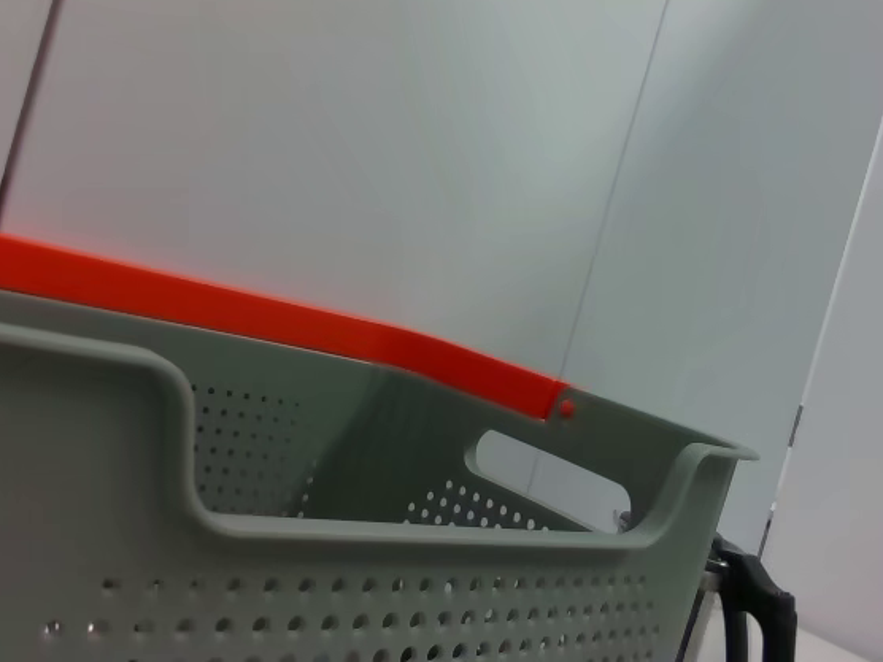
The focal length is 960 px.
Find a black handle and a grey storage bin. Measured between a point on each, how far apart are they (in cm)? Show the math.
Black handle: pixel (750, 591), depth: about 55.5 cm
Grey storage bin: pixel (273, 486), depth: about 52.9 cm
Offset across the image: about 27.4 cm
Depth offset = 55.5 - 52.9 = 2.6 cm
Straight-line distance = sqrt(offset across the image^2 + depth offset^2) = sqrt(27.4^2 + 2.6^2) = 27.5 cm
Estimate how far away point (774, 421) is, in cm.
94.0
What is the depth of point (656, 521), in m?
0.351
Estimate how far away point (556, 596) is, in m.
0.323
